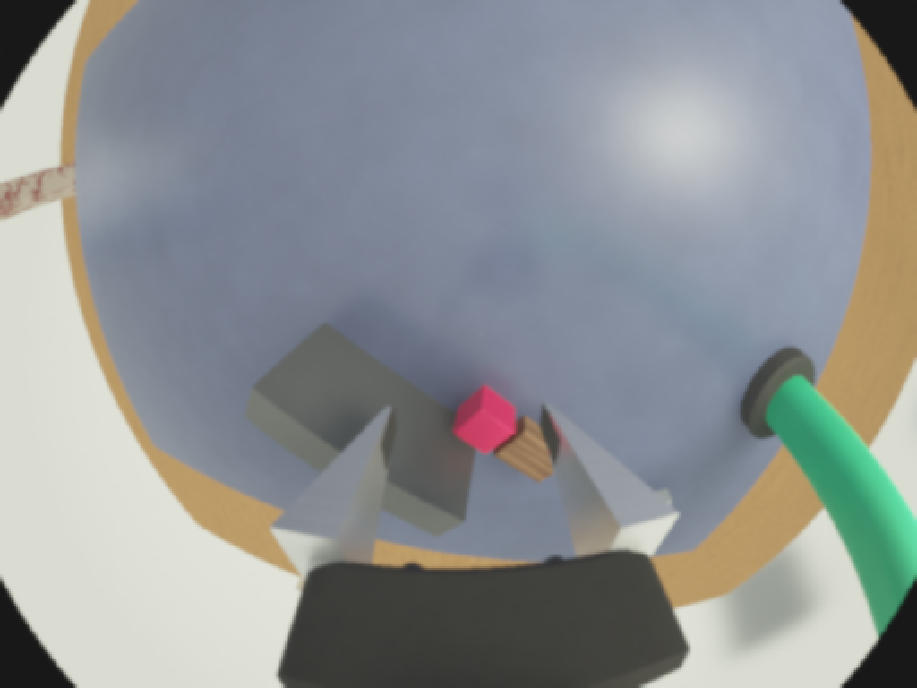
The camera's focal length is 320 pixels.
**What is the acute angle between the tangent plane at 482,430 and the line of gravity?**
90°.

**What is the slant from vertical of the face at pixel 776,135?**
90°.

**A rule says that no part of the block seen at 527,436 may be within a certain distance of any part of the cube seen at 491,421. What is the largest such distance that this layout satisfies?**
0.010 metres.

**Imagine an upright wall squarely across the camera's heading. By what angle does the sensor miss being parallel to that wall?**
62°.

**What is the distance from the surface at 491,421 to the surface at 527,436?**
0.034 metres.

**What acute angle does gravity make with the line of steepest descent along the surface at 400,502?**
90°.

